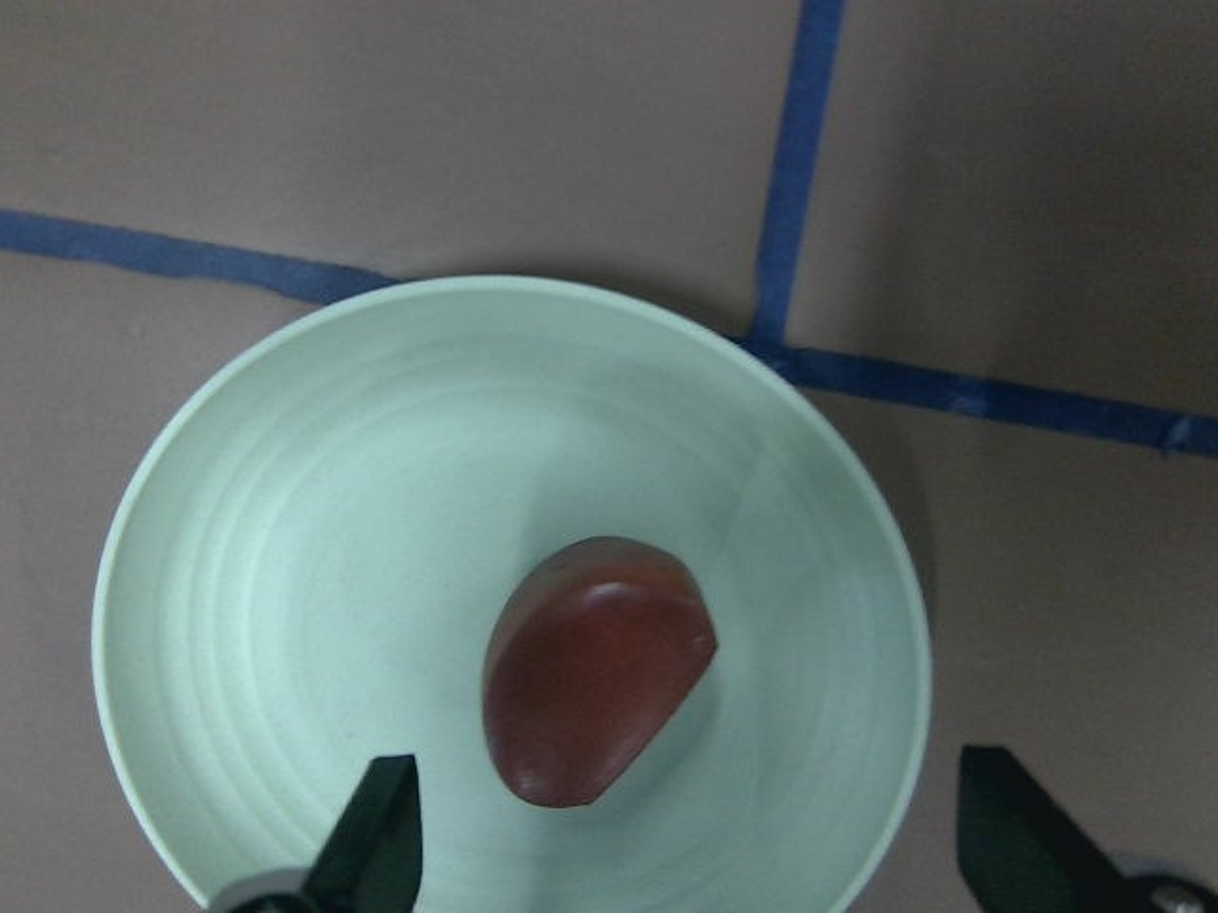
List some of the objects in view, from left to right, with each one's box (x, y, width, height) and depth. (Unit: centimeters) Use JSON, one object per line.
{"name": "light green bowl", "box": [93, 278, 836, 635], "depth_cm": 22.0}
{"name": "dark red plastic fruit", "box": [483, 536, 234, 270], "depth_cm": 18.4}

